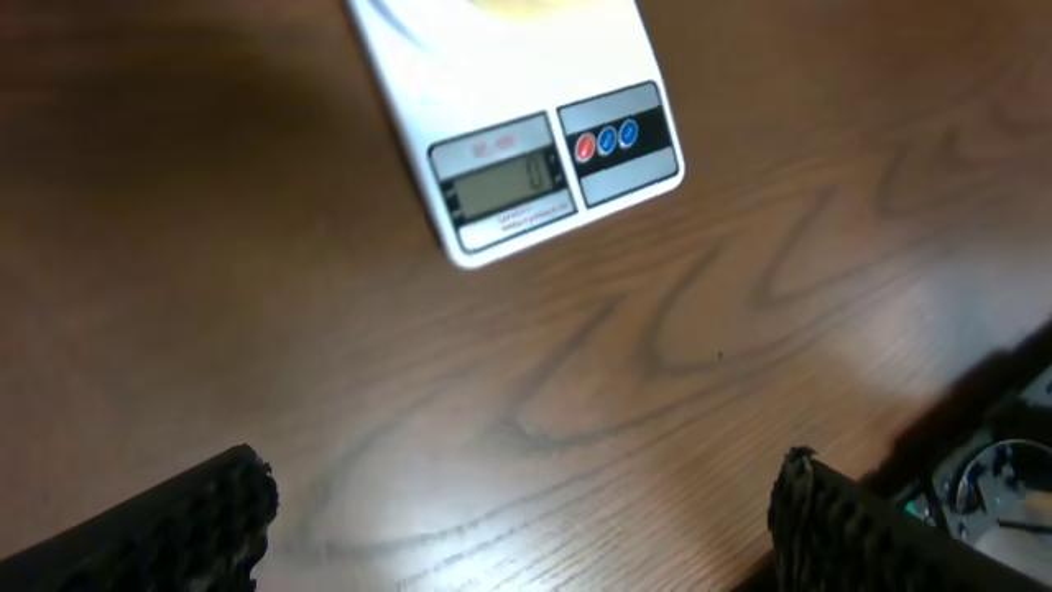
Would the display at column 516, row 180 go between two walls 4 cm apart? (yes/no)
yes
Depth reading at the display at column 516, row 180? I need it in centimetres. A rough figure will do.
27
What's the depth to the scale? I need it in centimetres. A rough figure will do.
27
